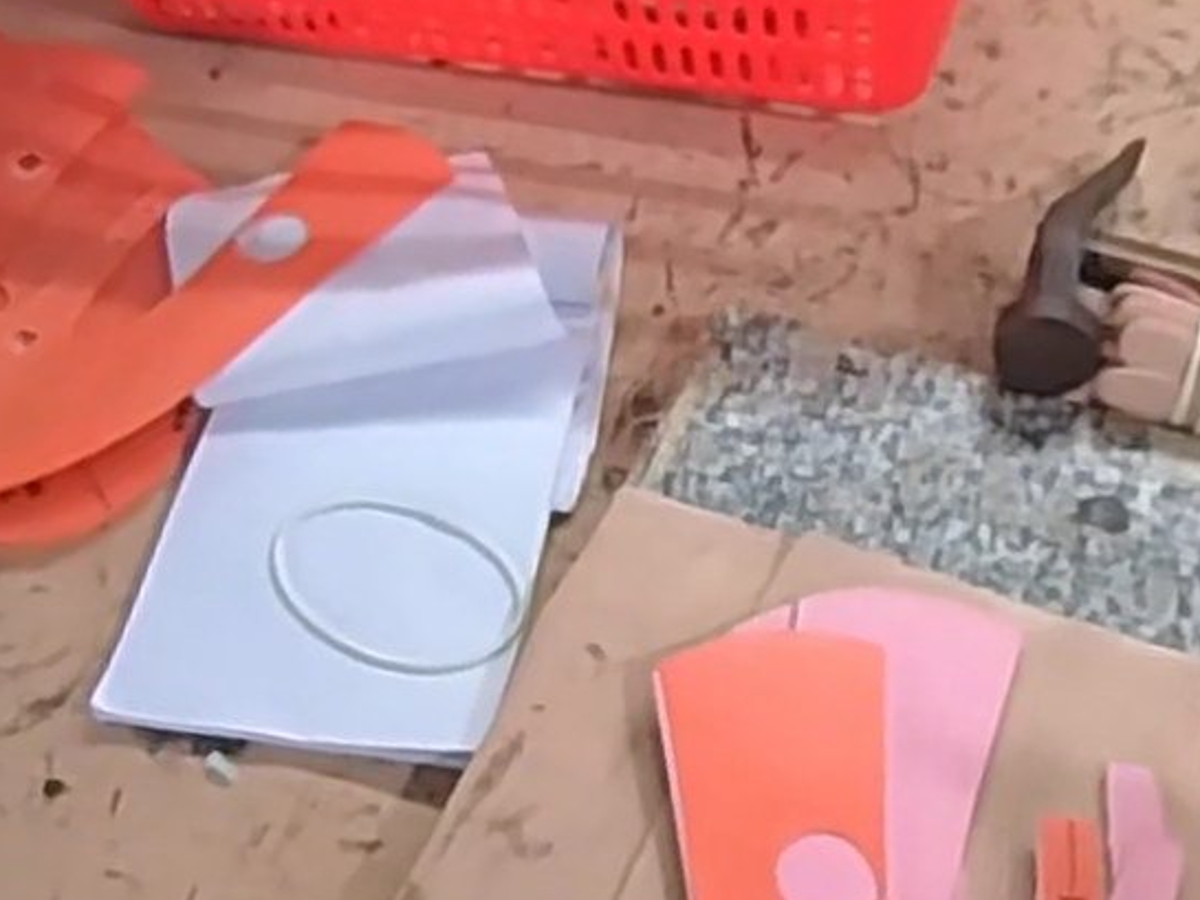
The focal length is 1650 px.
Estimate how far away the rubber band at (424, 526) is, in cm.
53.0
